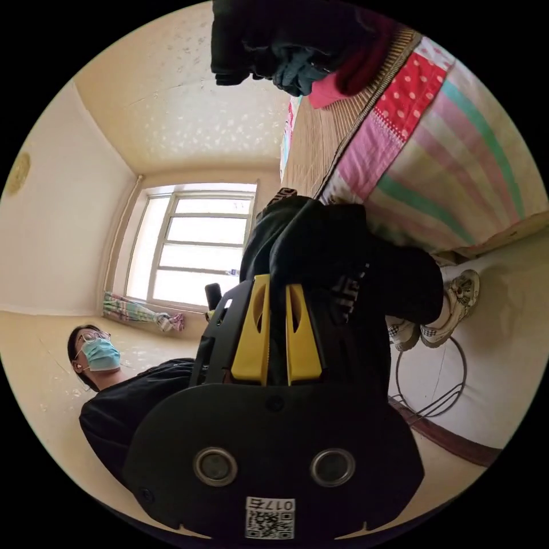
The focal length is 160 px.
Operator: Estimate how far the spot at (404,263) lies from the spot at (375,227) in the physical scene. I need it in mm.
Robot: about 107mm
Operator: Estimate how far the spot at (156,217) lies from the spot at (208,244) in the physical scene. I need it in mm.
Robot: about 1286mm
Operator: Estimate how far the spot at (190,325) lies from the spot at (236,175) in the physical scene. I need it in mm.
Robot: about 2351mm
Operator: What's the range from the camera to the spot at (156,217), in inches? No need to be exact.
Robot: about 90in
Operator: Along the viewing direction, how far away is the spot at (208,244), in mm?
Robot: about 2264mm
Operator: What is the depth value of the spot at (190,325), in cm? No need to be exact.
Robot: about 190cm
